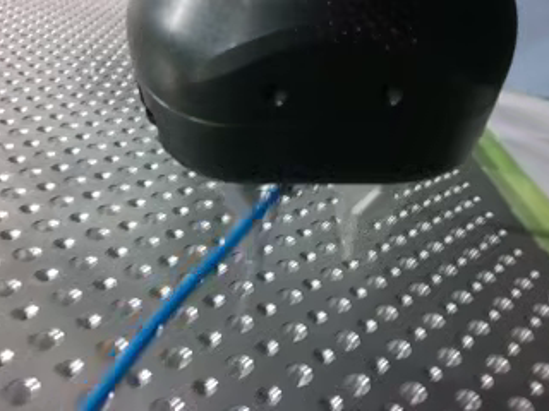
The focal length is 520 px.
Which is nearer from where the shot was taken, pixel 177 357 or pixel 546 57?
pixel 177 357

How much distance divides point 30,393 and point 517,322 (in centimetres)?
19.2

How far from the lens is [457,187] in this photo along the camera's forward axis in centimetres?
34.7

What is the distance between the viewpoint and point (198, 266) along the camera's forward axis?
205 millimetres

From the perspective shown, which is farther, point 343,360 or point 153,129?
point 153,129

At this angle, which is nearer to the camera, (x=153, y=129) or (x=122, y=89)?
(x=153, y=129)

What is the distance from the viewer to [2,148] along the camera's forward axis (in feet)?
0.843

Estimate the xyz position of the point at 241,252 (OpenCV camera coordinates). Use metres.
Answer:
(-0.014, 0.020, 0.223)

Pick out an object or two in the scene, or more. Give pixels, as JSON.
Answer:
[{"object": "cable", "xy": [179, 300]}]

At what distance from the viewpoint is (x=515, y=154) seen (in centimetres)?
45.2

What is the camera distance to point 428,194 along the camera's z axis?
1.068 ft

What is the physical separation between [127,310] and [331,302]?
7.9 centimetres

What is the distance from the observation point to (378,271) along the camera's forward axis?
236 mm

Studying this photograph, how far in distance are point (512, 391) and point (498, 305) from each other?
0.178 feet

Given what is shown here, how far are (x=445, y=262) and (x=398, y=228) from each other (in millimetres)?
31

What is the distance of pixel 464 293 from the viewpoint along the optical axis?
23.6 centimetres

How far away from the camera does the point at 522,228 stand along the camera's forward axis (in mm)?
314

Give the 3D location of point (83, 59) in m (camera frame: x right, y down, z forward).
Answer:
(-0.147, -0.112, 0.403)
